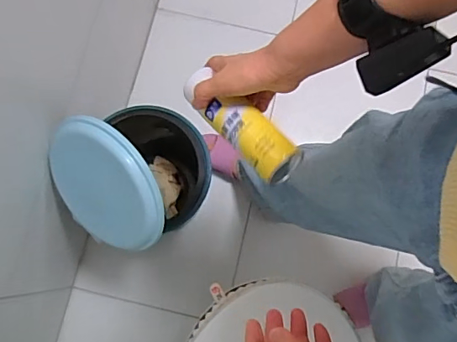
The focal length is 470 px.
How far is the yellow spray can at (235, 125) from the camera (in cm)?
54.7
